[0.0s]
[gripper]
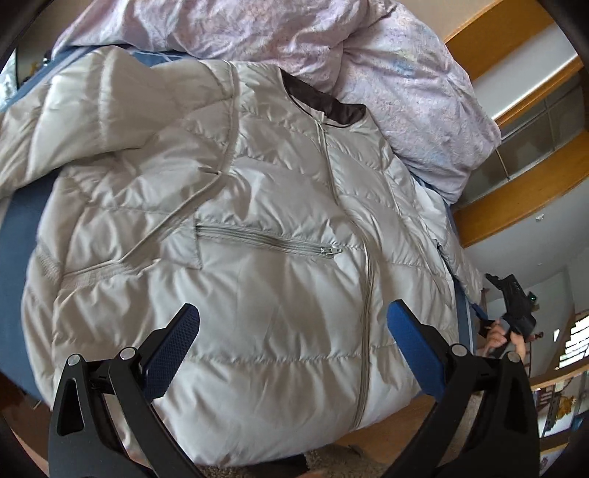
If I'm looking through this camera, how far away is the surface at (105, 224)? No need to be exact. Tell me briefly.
The surface at (105, 224) sits about 118 millimetres away.
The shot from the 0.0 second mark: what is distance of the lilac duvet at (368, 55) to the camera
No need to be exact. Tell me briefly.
342 millimetres from the camera.
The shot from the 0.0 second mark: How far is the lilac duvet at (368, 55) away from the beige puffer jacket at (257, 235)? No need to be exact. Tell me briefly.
Estimated: 460 millimetres.
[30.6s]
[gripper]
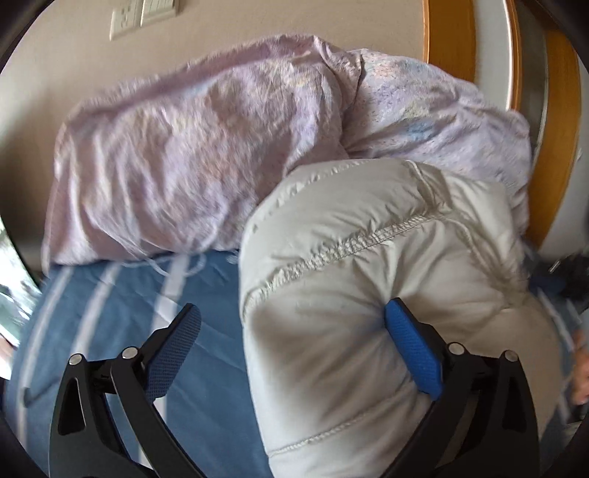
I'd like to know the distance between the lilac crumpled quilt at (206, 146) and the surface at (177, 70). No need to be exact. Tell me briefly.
Approximately 154 millimetres.
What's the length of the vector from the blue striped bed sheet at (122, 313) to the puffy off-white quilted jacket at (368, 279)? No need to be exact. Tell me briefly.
roughly 293 millimetres
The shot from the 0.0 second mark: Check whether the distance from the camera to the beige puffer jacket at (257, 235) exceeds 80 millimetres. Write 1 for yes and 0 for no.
1
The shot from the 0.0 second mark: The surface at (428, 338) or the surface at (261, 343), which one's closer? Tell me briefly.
The surface at (428, 338), I think.
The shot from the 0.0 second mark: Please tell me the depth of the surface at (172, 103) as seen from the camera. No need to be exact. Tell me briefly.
Roughly 194 millimetres.
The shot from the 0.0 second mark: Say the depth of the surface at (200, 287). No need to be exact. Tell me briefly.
Approximately 131 millimetres.
